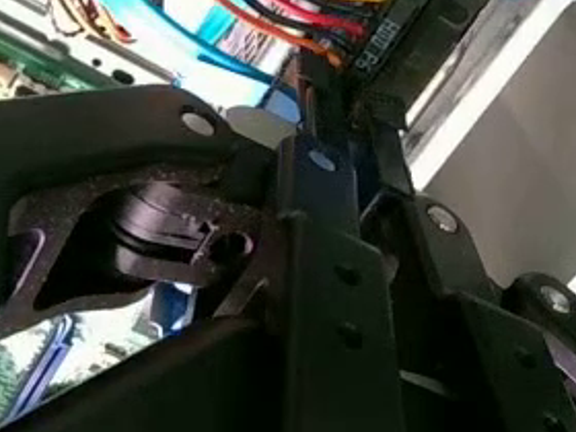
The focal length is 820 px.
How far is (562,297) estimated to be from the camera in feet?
0.41

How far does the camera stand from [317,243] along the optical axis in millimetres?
98

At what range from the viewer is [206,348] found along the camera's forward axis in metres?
0.09

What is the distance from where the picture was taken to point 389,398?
80 millimetres

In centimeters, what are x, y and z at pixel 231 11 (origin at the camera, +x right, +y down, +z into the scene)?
(-1.1, -3.9, 15.4)

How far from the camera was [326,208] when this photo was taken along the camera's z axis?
0.11 metres

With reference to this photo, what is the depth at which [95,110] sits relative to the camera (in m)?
0.10

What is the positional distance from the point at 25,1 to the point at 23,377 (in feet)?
0.60

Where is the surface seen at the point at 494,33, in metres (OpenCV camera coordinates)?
(0.042, -0.037, 0.163)

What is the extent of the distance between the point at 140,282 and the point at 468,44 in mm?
87

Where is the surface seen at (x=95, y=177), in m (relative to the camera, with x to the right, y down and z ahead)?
(-0.023, -0.005, 0.095)

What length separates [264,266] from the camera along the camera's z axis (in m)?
0.10

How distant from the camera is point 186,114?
0.12m

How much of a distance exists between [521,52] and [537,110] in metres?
0.11

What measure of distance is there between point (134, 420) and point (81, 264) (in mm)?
41

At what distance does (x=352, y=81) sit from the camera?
0.16 metres
